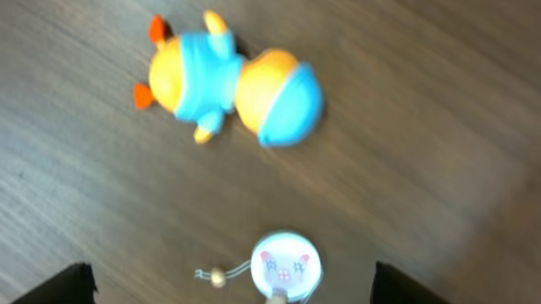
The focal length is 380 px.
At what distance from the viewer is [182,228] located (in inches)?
10.75

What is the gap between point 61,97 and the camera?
0.25 m

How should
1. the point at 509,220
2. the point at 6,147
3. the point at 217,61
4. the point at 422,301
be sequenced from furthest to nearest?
the point at 509,220 → the point at 6,147 → the point at 217,61 → the point at 422,301

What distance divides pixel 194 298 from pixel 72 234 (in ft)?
0.35

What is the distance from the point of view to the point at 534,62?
0.26 metres

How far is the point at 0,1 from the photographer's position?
235 mm

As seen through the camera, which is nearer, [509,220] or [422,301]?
[422,301]

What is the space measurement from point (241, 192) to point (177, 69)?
0.338ft

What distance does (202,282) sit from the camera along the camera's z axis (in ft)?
0.93

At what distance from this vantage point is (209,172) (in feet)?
0.87

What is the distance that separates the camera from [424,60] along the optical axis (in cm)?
25.8

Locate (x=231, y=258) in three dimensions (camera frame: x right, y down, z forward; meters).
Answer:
(-0.029, 0.079, 0.279)

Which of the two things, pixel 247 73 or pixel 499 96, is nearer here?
pixel 247 73

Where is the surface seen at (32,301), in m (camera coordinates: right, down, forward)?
(-0.045, 0.029, 0.067)

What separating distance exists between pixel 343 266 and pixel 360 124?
0.348 ft

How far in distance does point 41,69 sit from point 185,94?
119mm

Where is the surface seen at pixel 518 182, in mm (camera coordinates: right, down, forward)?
(172, 21, 278)

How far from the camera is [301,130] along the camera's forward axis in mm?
219

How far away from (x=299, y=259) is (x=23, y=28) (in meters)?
0.25

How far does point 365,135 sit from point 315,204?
60 mm

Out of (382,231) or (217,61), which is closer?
(217,61)

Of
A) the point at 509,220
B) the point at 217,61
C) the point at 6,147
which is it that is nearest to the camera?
the point at 217,61

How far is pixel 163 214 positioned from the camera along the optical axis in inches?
10.64
